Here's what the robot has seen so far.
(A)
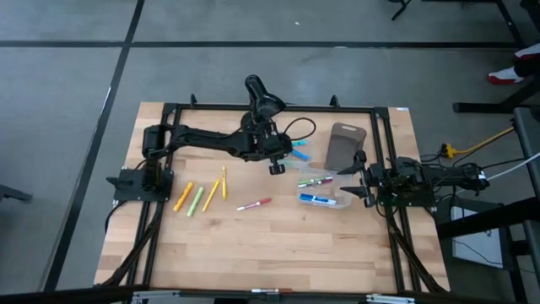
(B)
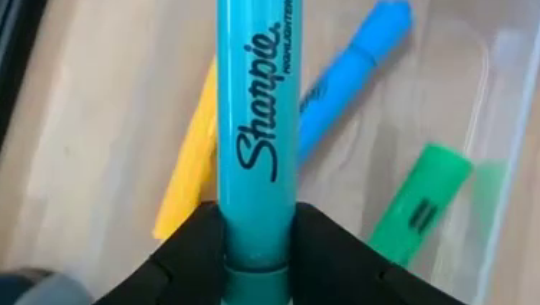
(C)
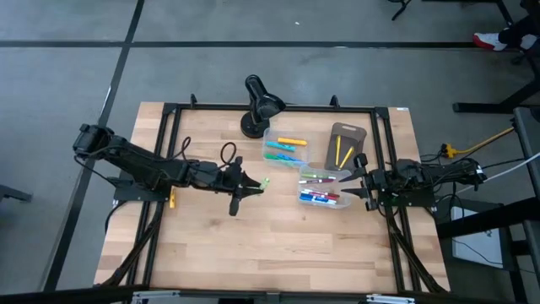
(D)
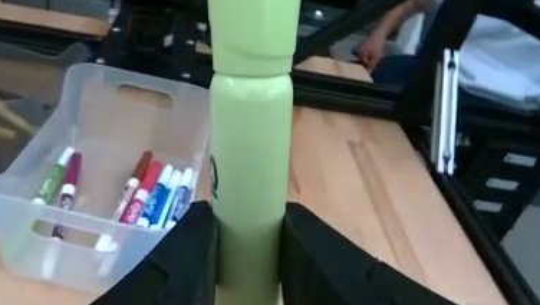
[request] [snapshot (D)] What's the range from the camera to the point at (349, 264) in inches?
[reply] Approx. 3.0 in
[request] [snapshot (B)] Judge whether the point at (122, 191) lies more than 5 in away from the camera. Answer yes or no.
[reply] Yes
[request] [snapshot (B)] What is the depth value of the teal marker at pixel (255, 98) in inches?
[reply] Approx. 3.5 in
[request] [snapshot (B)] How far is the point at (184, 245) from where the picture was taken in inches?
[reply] Approx. 3.1 in
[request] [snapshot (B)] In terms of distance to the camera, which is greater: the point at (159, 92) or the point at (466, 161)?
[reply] The point at (159, 92)
